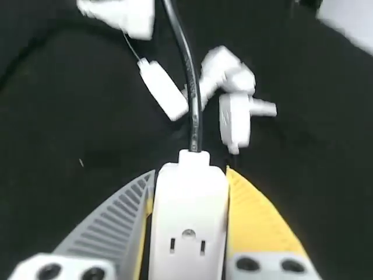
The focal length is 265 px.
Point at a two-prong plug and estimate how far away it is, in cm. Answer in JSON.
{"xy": [236, 119], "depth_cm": 27.3}
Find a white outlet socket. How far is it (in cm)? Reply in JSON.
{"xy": [189, 224], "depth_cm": 10.8}
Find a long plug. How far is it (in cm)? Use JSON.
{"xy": [164, 95], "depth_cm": 24.5}
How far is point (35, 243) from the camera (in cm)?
22.8
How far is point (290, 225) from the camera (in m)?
0.320
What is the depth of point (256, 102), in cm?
28.8
